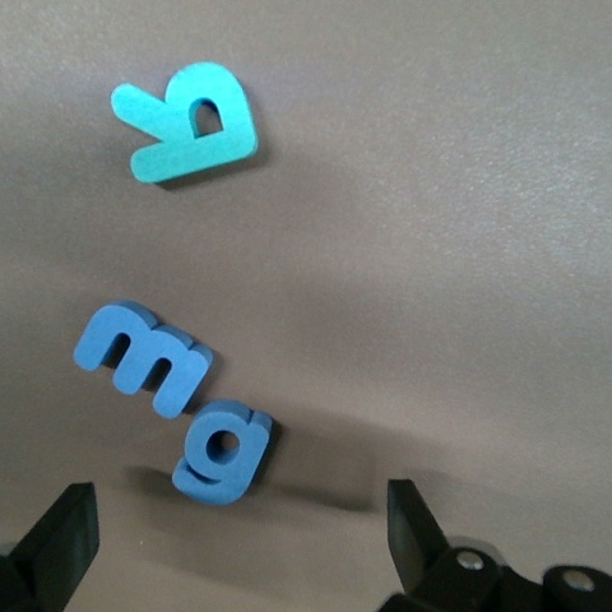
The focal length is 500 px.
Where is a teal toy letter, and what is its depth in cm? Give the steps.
Location: (190, 124)
Edges: (144, 133), (249, 102)
Apparent size = sqrt((249 - 144)^2 + (133 - 102)^2) = 109 px
True size ≈ 2.9 cm
Depth = focal length * true size / apparent size = 500 * 2.9 / 109 = 13.3 cm
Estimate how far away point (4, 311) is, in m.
0.15
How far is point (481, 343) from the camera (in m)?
0.14
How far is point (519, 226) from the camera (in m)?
0.13
